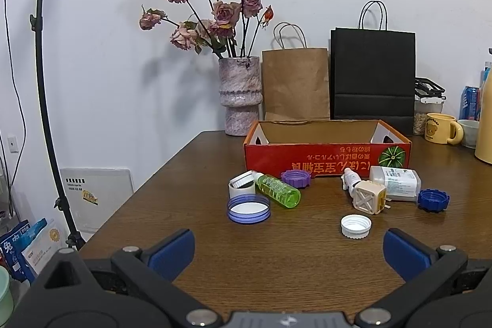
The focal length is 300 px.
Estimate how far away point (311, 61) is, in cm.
87.4
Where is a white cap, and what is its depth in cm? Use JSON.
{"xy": [356, 225], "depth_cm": 38.1}
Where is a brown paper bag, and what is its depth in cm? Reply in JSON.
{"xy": [296, 83], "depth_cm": 89.0}
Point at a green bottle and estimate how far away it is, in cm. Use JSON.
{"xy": [278, 190], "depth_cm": 46.8}
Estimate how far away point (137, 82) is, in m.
0.959
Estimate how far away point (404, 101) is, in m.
0.845
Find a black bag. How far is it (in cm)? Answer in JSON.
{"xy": [373, 76], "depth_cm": 83.2}
